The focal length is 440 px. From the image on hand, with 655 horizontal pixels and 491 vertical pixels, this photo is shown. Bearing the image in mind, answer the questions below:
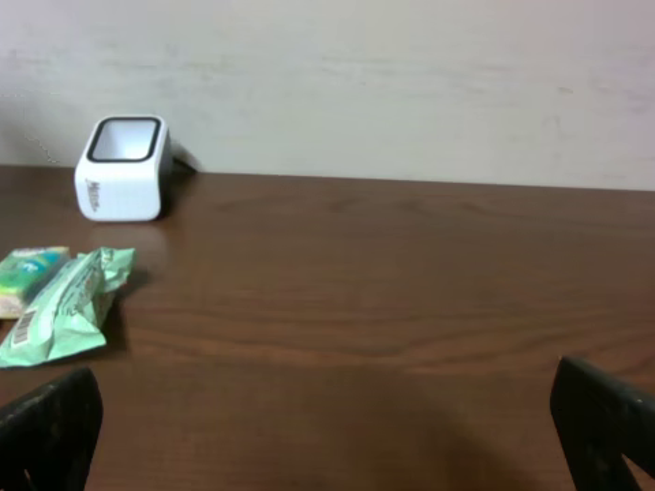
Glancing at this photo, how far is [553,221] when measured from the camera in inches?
20.54

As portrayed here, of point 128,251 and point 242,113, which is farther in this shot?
point 242,113

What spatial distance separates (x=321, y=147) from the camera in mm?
596

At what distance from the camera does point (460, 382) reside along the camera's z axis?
310 mm

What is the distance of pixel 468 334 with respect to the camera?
35.3 cm

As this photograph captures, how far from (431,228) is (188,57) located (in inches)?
14.19

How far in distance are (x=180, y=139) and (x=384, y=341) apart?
41.2 cm

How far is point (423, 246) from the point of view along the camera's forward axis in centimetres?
46.6

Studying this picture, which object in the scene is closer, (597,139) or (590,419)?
(590,419)

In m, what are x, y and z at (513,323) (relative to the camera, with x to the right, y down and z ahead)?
(0.153, 0.064, 0.366)

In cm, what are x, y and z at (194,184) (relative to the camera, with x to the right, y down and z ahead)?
(-17.6, -8.0, 58.1)

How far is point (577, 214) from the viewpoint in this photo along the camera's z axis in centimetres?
54.2

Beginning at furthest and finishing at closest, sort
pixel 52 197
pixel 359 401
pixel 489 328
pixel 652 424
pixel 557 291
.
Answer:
pixel 52 197, pixel 557 291, pixel 489 328, pixel 359 401, pixel 652 424

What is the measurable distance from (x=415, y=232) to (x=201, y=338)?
10.22 inches

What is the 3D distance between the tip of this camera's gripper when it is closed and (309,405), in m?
0.207

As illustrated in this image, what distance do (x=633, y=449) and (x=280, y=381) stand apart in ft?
0.835

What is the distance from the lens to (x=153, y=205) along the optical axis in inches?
18.79

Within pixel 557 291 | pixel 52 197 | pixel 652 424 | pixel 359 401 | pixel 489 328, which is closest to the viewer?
pixel 652 424

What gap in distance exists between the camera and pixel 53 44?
21.05 inches

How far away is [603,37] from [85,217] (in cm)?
63.6

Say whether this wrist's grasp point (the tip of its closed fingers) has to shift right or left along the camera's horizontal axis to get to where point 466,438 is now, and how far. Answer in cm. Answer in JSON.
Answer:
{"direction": "right", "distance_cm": 8.7}

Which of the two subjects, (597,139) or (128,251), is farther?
(597,139)

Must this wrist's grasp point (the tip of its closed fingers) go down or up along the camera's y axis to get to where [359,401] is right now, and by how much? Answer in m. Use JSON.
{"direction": "down", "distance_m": 0.069}

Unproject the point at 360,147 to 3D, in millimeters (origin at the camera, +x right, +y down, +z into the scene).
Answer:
(45, -131, 594)

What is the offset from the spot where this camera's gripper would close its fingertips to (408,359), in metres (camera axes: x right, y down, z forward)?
(0.062, 0.049, 0.232)

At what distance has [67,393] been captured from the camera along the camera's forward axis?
81 millimetres

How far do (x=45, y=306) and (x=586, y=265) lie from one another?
479 mm
